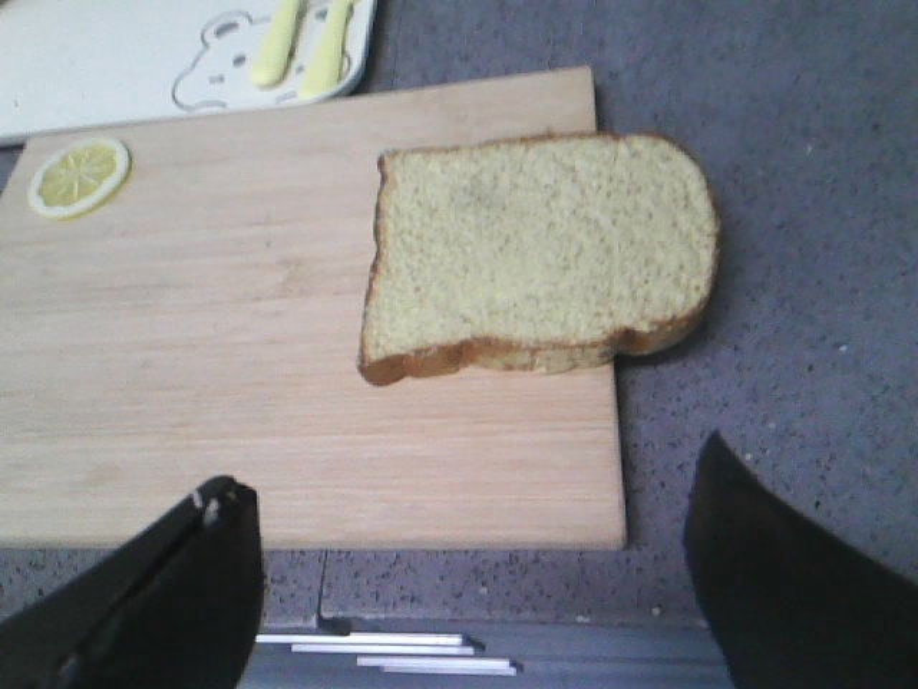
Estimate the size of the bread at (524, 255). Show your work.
Actual span ≈ 13.8 cm
Edges: (371, 267), (716, 241)
Span in the image = sqrt((716 - 371)^2 + (267 - 241)^2) = 346 px
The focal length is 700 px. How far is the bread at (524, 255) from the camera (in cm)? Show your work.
Depth = focal length * actual span / span in the image = 700 * 13.8 / 346 = 27.9 cm
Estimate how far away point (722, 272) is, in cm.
30.0
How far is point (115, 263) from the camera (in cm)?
35.4
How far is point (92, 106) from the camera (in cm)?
44.6
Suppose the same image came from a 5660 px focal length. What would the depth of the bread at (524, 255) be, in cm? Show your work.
Depth = focal length * actual span / span in the image = 5660 * 13.8 / 346 = 225.7 cm
